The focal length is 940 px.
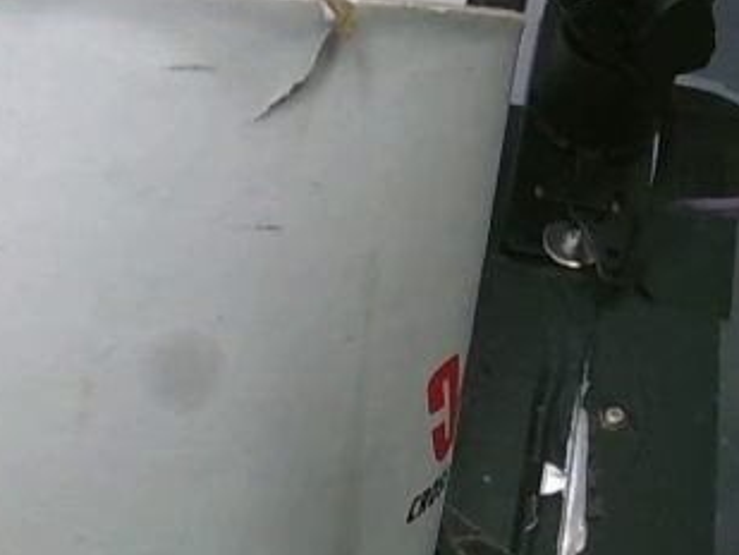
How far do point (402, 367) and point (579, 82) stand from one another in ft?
1.433

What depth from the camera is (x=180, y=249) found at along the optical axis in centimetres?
7.7

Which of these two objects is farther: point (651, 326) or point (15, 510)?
point (651, 326)

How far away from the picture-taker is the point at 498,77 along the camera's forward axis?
0.095m

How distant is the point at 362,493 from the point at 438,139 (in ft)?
0.111

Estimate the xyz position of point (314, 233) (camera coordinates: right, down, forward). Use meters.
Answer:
(-0.005, -0.004, 0.081)

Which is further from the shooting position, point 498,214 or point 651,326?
point 498,214

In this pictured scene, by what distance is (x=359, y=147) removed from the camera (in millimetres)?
81

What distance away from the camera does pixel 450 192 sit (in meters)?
0.092

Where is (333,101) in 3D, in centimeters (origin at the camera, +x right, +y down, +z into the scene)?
(-0.3, -1.4, 7.9)

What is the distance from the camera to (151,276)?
0.077 m

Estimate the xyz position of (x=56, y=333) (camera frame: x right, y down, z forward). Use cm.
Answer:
(-2.7, 0.5, 7.8)

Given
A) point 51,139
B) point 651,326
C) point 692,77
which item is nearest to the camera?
point 51,139

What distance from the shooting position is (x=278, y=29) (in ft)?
0.249

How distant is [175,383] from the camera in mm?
79

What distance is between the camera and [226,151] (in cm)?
7.6

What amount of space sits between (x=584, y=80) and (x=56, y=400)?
1.488ft

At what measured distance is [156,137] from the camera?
75 millimetres

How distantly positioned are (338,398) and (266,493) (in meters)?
0.011

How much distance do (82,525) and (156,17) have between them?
4.4cm

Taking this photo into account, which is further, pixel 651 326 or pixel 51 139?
pixel 651 326

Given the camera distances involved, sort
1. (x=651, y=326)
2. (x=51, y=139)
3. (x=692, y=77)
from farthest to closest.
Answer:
(x=692, y=77) → (x=651, y=326) → (x=51, y=139)

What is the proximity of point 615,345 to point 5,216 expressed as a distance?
0.421 metres
